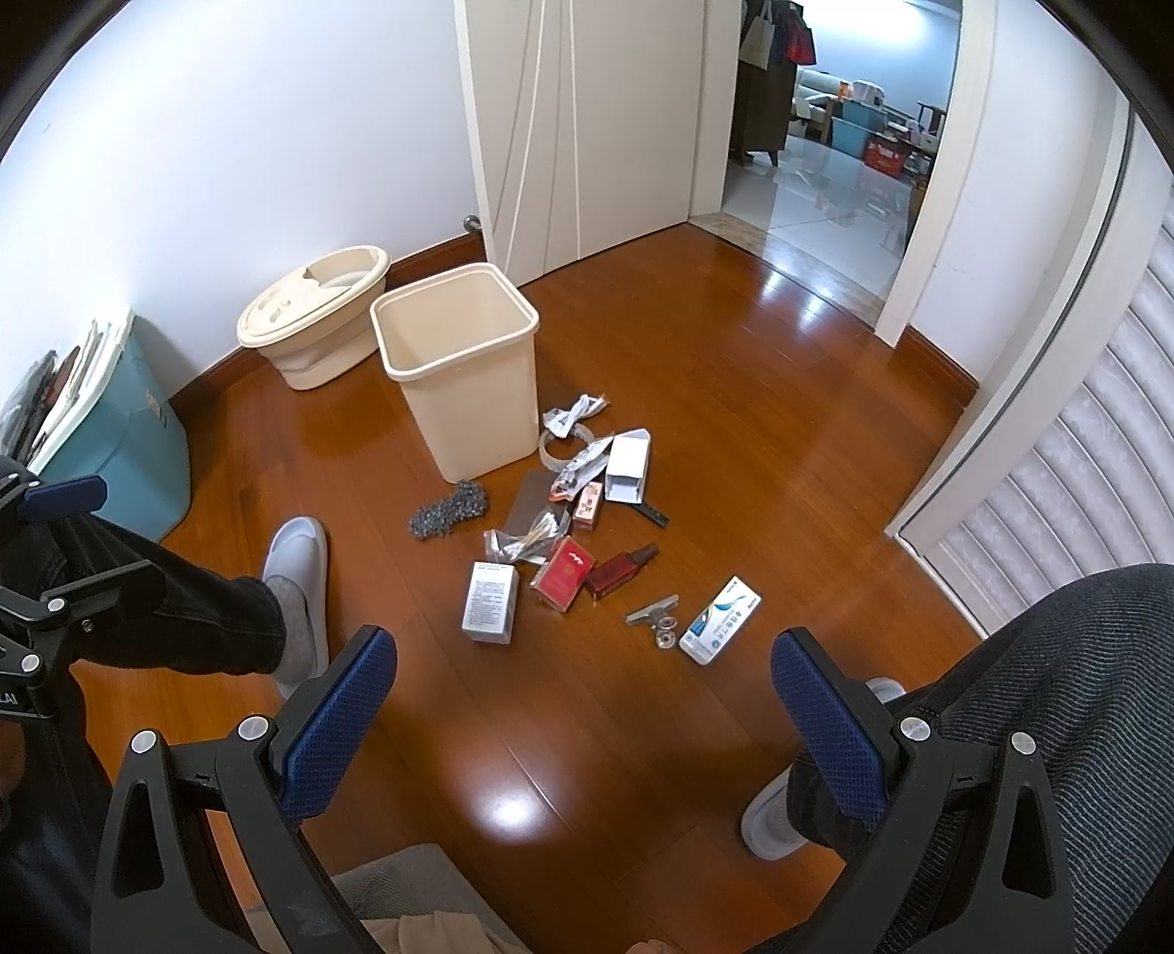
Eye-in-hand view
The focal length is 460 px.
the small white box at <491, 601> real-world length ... 10 cm
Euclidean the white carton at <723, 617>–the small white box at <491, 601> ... 31 cm
